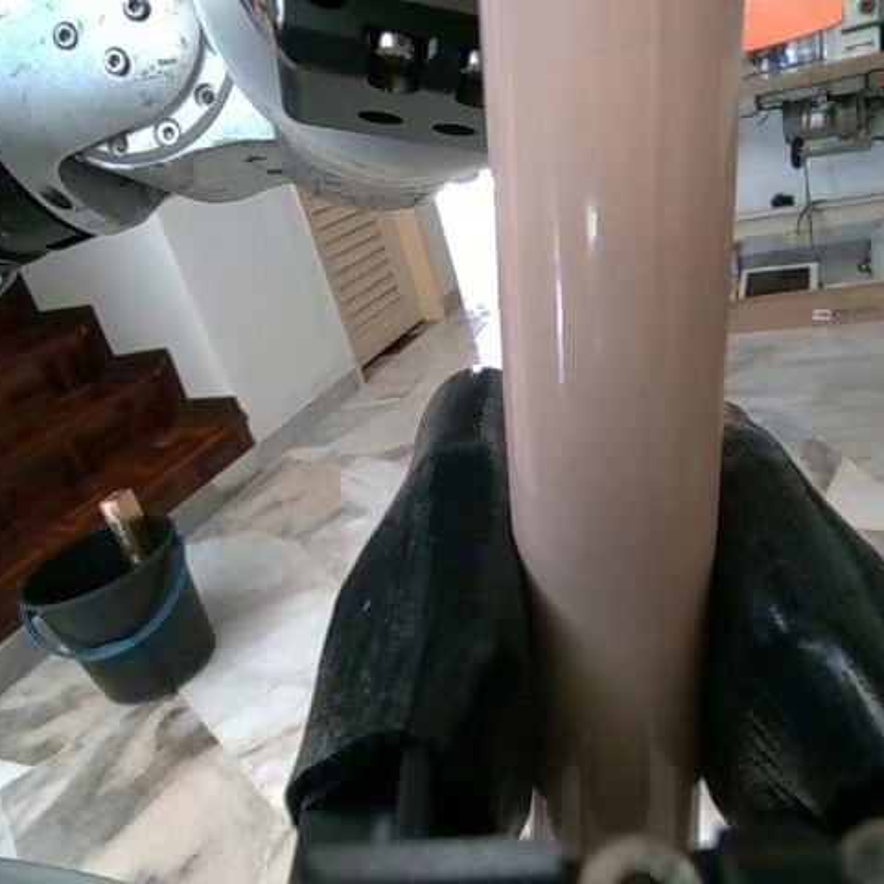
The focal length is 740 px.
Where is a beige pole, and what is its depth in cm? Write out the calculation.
Position in the image: (612, 371)
Opposite edges: (507, 426), (721, 426)
Apparent size = 721 - 507 = 214 px
True size ≈ 1.7 cm
Depth = focal length * true size / apparent size = 740 * 1.7 / 214 = 5.9 cm
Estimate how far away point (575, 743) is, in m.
0.066
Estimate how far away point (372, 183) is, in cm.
18.3
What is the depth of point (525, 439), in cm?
6.0
